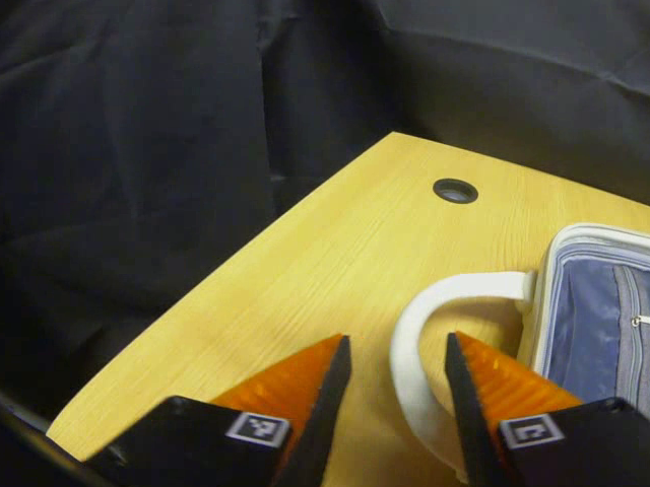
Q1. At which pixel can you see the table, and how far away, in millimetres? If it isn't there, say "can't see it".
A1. <309, 282>, 209mm

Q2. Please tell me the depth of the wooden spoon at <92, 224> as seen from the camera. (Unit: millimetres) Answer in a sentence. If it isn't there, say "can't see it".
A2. can't see it

